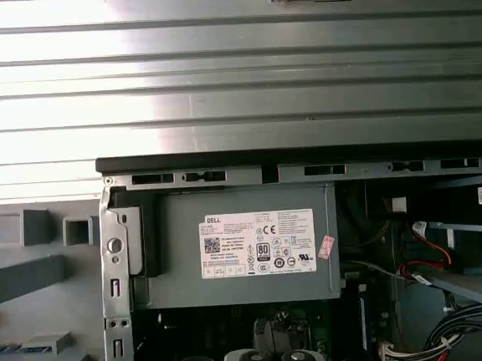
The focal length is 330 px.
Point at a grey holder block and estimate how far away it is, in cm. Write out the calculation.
Position in the image: (34, 226)
Endpoints: (19, 212), (22, 246)
Size in pixels = sqrt((22 - 19)^2 + (246 - 212)^2) = 34 px
Actual size ≈ 3.5 cm
Distance = focal length * actual size / size in pixels = 330 * 3.5 / 34 = 34.0 cm
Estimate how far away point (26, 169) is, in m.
0.378
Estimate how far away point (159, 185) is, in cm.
21.4
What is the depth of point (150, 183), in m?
0.214
